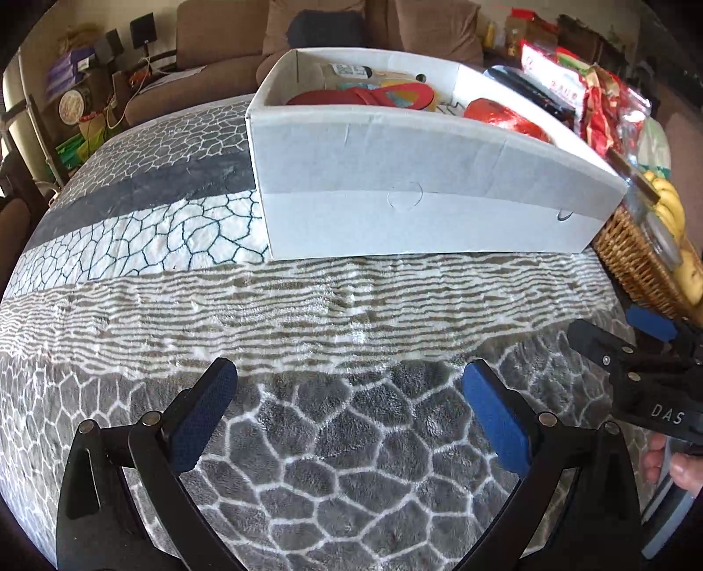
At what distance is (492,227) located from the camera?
17.3cm

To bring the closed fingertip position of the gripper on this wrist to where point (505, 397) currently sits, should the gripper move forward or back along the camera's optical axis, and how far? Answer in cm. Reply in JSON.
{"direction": "back", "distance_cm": 5.8}

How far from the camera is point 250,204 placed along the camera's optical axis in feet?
0.738

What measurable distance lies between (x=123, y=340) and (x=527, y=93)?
0.523 metres

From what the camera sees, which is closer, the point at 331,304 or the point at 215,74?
the point at 331,304

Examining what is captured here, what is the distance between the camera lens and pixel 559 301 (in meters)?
0.176

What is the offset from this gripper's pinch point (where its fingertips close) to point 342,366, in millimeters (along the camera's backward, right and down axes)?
(-16, -4, 11)

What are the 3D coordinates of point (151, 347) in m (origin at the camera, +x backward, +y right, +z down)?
(-0.143, -0.133, 0.043)

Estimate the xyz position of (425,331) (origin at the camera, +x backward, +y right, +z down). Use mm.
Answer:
(-160, 46, 30)

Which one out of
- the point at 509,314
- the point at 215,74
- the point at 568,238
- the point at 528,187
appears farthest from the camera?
the point at 215,74

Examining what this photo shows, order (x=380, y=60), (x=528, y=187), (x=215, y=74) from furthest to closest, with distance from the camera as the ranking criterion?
(x=215, y=74) → (x=380, y=60) → (x=528, y=187)

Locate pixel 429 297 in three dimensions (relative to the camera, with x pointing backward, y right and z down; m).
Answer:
(-0.175, 0.054, 0.009)

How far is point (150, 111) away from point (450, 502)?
1.289m

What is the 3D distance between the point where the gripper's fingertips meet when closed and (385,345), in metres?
0.032

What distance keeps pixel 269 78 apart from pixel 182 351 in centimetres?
19.3

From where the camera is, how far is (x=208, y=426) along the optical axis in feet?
0.253

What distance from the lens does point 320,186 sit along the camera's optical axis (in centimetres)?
13.3

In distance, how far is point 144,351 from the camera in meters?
0.140

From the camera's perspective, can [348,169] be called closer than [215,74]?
Yes

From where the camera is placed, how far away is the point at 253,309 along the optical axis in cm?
16.4

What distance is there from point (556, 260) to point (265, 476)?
286 millimetres

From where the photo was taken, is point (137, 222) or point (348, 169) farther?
point (137, 222)

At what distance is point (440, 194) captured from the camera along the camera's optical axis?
0.145 meters

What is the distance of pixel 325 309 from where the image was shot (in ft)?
0.544

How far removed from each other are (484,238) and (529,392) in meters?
0.114

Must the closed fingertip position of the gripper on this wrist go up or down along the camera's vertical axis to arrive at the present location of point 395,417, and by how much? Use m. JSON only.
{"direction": "down", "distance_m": 0.036}

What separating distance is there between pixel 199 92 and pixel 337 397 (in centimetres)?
110.2
